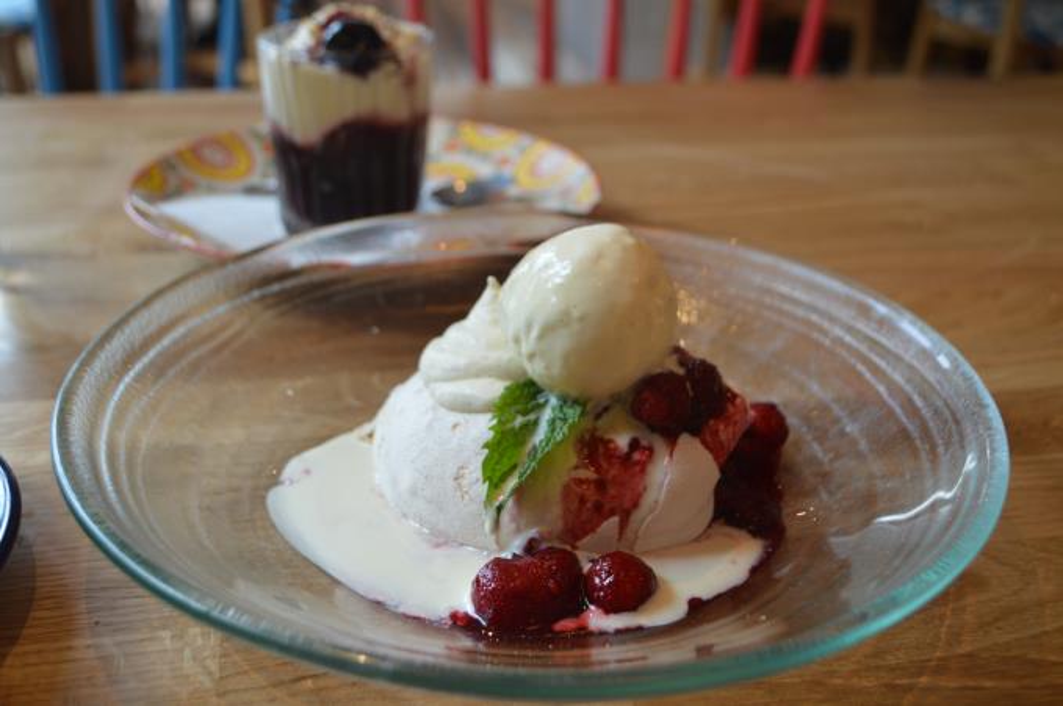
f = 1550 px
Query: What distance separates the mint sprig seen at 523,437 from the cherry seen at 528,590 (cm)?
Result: 5.2
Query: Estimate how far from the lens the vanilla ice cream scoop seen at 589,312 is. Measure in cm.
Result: 43.9
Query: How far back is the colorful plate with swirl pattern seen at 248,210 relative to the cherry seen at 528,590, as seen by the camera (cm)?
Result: 24.9
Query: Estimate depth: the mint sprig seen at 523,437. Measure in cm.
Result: 44.6
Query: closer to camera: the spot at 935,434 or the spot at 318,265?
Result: spot at 935,434
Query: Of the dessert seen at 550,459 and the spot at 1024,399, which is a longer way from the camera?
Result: spot at 1024,399
